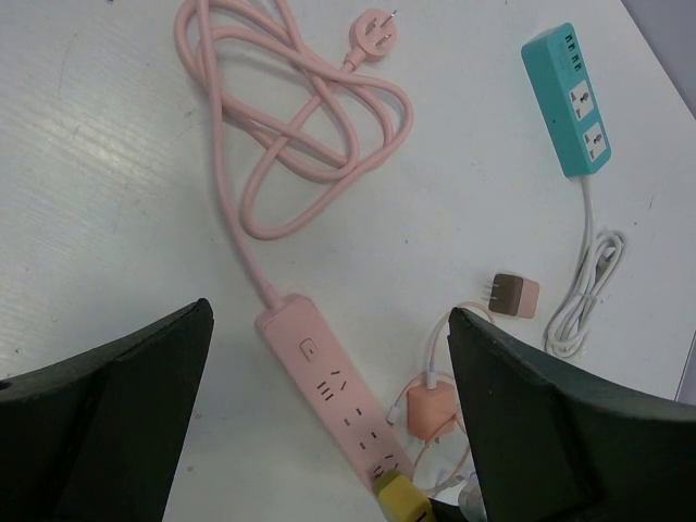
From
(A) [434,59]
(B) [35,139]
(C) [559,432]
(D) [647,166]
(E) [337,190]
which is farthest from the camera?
(D) [647,166]

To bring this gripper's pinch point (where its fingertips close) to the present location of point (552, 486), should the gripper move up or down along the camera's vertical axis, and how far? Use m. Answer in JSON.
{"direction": "down", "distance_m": 0.022}

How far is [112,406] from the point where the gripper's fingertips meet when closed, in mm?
76

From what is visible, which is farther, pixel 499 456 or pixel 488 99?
pixel 488 99

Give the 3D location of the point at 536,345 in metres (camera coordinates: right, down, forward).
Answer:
(0.221, 0.095, 0.492)

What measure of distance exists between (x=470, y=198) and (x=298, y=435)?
27.3 cm

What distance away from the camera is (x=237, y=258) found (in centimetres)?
31.4

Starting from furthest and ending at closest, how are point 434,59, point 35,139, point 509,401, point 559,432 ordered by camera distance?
point 434,59 > point 35,139 > point 509,401 > point 559,432

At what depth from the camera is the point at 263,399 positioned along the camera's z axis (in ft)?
1.091

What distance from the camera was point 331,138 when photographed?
0.342m

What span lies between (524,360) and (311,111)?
0.282 metres

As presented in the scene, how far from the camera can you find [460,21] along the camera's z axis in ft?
1.311

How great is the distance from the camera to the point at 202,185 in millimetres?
298

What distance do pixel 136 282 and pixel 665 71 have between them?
0.716 metres

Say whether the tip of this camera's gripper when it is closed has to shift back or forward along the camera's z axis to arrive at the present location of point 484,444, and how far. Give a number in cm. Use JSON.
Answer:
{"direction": "back", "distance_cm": 3.9}

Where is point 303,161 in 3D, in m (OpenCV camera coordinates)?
(-0.033, -0.079, 0.331)

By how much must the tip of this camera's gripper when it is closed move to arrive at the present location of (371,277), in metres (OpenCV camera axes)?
(0.028, -0.005, 0.224)

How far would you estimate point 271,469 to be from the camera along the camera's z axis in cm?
34.0

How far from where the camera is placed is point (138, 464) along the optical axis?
98 millimetres

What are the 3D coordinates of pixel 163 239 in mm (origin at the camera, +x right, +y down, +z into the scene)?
(-124, -16, 288)

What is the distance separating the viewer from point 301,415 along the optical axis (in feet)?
1.148

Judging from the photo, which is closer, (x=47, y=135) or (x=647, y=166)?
(x=47, y=135)

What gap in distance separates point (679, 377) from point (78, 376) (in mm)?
853

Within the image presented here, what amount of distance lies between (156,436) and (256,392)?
0.755 ft

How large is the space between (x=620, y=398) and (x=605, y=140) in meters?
0.503

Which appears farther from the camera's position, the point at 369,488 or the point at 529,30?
the point at 529,30

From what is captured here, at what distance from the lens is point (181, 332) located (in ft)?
0.400
